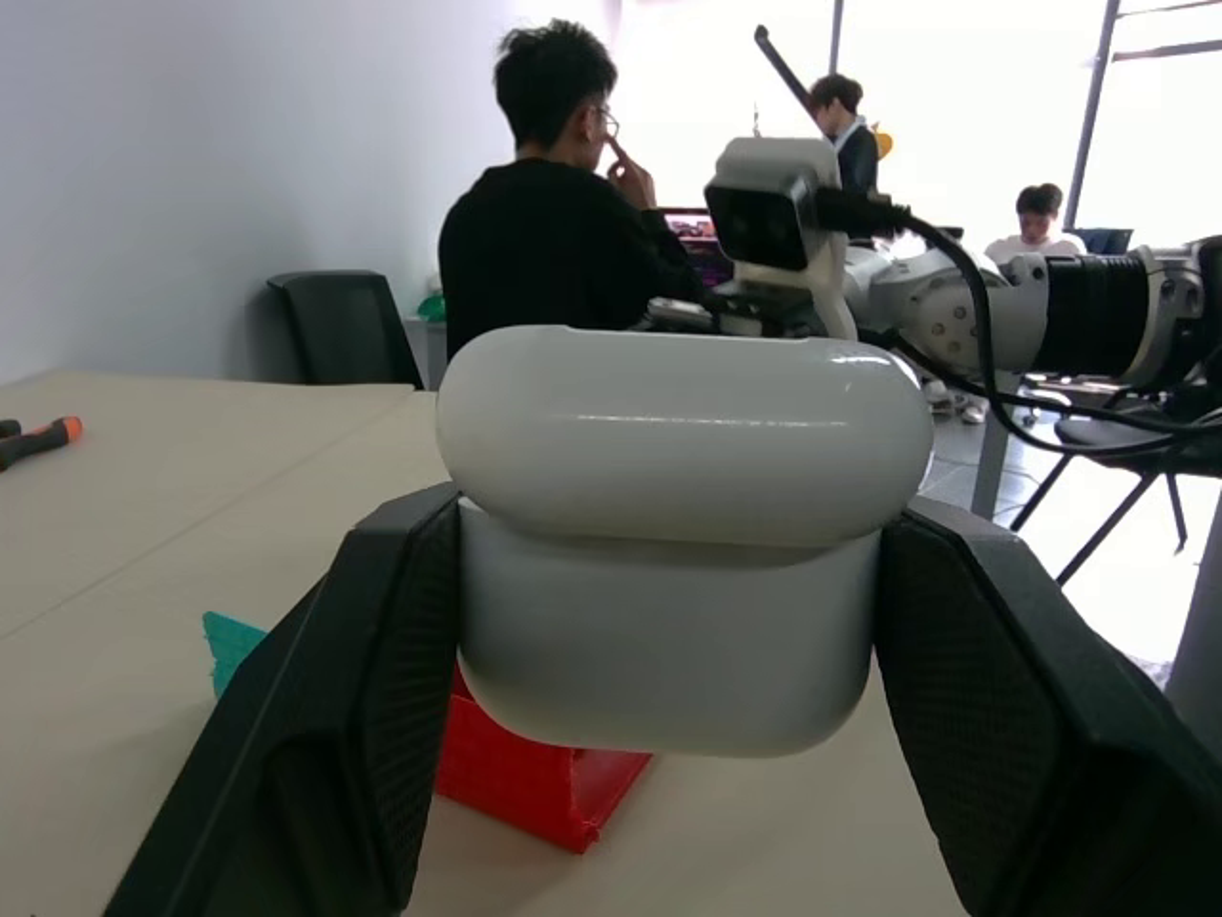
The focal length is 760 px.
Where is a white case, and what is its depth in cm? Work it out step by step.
Position in the image: (674, 556)
Opposite edges: (462, 532), (878, 553)
Size in the image = √((878 - 462)² + (553 - 532)²) = 417 px
Real size ≈ 4.7 cm
Distance from the camera = focal length · real size / size in the image = 760 · 4.7 / 417 = 8.6 cm
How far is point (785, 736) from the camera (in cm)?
8.8
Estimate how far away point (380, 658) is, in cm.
6.4
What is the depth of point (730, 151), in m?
0.27
